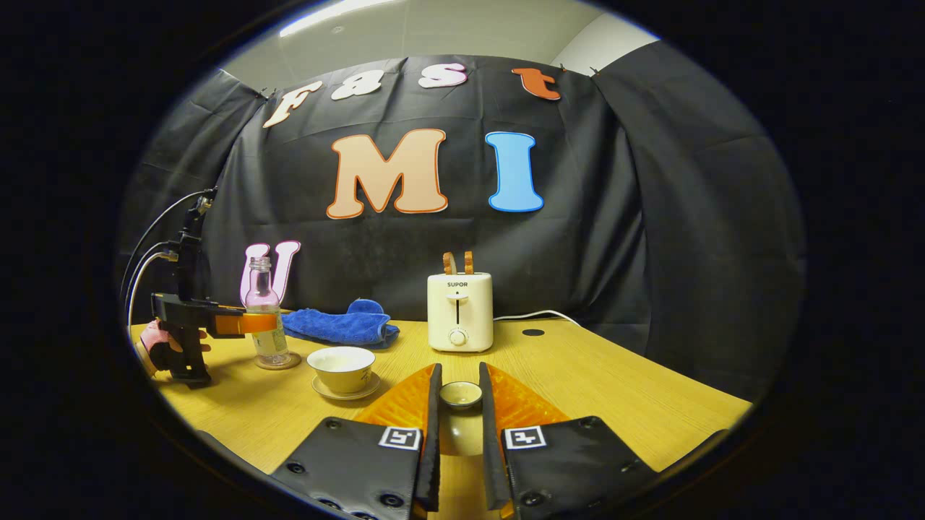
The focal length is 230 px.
the white toaster at (x=460, y=313) width, estimated (cm): 13.0
the blue towel at (x=358, y=327)-the bottle at (x=268, y=300) closer to camera: bottle
